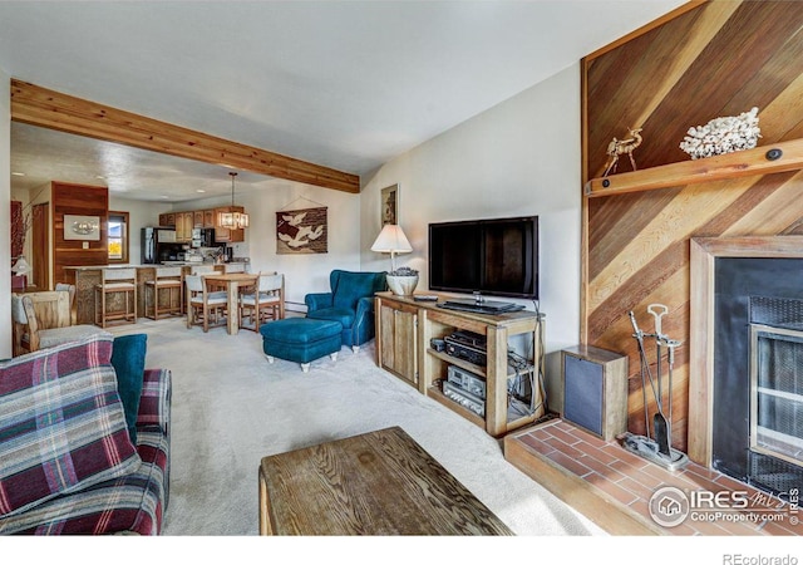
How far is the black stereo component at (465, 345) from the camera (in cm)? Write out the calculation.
Endpoints: (444, 338), (486, 352)
Physical size ≈ 31.5 cm
Size in pixels = √((486 - 444)² + (352 - 338)²) = 44 px
Focal length ≈ 360 px
Depth = focal length × physical size / size in pixels = 360 × 31.5 / 44 = 257.7 cm
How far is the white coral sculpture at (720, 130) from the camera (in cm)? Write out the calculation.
Endpoints: (679, 148), (759, 124)
Physical size ≈ 35.6 cm
Size in pixels = √((759 - 679)² + (148 - 124)²) = 84 px
Depth = focal length × physical size / size in pixels = 360 × 35.6 / 84 = 152.6 cm
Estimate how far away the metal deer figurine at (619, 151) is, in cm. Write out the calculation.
Endpoints: (641, 128), (603, 176)
Physical size ≈ 33.3 cm
Size in pixels = √((641 - 603)² + (176 - 128)²) = 61 px
Depth = focal length × physical size / size in pixels = 360 × 33.3 / 61 = 196.5 cm
